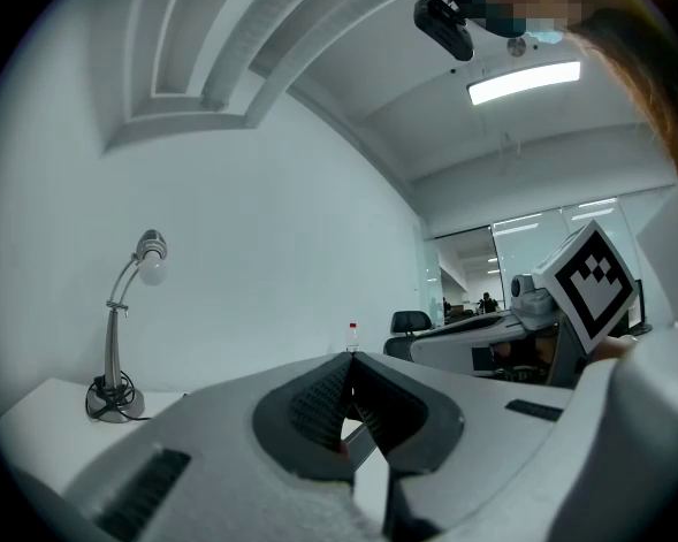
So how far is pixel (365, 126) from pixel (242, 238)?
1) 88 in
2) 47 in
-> 1
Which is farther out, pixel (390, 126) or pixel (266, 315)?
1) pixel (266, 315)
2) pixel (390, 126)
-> 2
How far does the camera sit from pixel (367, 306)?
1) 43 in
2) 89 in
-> 1
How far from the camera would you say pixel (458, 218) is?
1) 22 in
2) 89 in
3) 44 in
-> 2
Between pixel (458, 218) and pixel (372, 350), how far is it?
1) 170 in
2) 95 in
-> 2
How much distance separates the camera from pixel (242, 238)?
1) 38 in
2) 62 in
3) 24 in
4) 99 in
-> 3
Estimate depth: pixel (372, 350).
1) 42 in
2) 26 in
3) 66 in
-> 1
